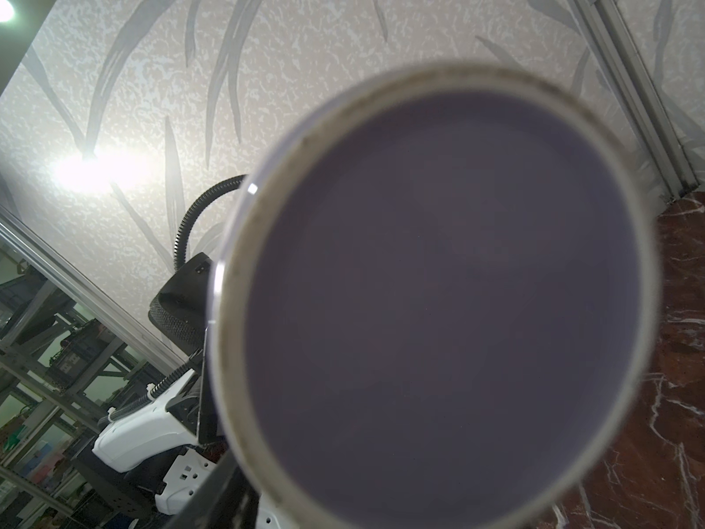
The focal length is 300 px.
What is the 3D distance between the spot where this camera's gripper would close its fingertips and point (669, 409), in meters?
0.460

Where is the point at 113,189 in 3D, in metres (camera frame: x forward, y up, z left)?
(0.575, 0.139, 0.476)

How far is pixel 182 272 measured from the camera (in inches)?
8.62

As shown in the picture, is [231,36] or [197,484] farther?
[231,36]

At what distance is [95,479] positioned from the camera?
33.3cm

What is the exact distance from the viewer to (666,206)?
0.594 meters

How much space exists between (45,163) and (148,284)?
0.922 ft

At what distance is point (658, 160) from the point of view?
1.834 ft

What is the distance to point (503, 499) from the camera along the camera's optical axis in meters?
0.078

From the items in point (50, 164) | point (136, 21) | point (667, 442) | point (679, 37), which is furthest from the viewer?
point (50, 164)

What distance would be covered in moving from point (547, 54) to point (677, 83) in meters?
0.189

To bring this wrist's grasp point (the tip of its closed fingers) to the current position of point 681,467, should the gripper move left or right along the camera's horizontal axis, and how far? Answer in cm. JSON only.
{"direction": "right", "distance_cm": 34.0}

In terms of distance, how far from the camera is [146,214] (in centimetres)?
59.2

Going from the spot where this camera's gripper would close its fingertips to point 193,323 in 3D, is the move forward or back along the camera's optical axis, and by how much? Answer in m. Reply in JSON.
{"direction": "forward", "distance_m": 0.128}

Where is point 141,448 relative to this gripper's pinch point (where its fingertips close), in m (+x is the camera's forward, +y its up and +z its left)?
(0.221, -0.137, 0.226)

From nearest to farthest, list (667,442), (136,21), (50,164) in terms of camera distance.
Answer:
(667,442), (136,21), (50,164)

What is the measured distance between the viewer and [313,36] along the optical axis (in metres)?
0.508

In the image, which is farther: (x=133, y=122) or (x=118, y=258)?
(x=118, y=258)

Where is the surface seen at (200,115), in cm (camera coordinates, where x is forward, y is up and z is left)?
(54.0, 25.6, 28.1)

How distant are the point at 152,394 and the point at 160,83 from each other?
49.8cm

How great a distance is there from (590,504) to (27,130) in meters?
1.022

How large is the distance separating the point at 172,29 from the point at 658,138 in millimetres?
857

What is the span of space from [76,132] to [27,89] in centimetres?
9.5

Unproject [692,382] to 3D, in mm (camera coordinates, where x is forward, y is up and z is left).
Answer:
(355, -127, -391)

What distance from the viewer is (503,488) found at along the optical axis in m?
0.079

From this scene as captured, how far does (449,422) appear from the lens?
0.258ft

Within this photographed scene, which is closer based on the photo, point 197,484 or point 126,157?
point 197,484
